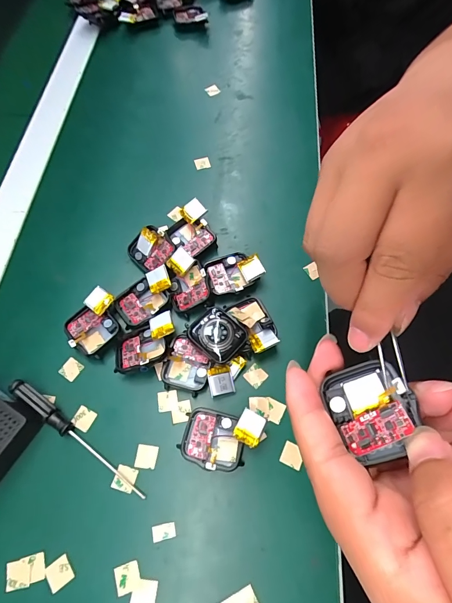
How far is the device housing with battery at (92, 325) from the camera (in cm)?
28.0
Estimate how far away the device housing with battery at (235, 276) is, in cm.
29.8
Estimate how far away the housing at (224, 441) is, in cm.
24.1
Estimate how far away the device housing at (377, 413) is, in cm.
15.3
